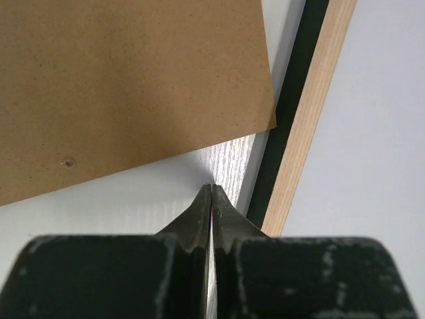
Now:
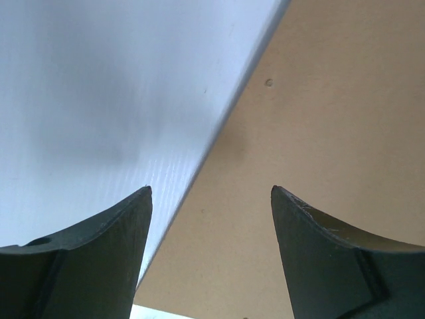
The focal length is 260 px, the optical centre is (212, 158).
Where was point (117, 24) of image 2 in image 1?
out of view
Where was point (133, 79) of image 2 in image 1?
out of view
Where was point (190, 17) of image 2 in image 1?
out of view
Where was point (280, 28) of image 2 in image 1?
out of view
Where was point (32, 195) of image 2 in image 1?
out of view
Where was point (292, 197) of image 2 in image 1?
on the gripper
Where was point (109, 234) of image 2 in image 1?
on the gripper
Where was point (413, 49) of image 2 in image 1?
out of view
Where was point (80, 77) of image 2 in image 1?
out of view
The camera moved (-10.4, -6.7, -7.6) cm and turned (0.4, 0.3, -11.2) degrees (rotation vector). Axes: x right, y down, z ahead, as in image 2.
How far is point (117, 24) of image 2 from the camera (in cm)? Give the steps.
In image 1: out of view, so can't triangulate
Depth ~ 13.0 cm
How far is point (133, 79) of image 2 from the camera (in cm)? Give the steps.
In image 1: out of view, so can't triangulate
Depth ~ 14.0 cm
